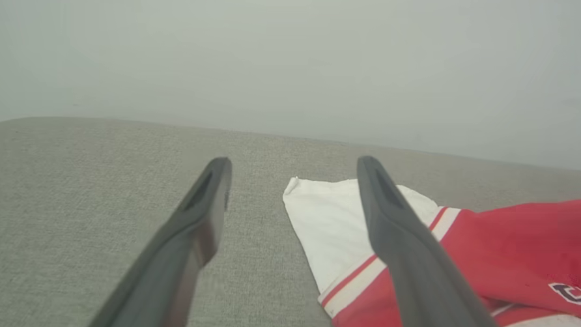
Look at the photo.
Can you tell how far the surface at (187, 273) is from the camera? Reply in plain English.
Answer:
Looks like 7 centimetres.
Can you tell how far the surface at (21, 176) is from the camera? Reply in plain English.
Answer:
Looks like 30 centimetres.
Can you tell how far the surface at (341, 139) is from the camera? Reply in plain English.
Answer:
Looks like 61 centimetres.
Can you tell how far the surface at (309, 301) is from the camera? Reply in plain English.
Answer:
Looks like 22 centimetres.
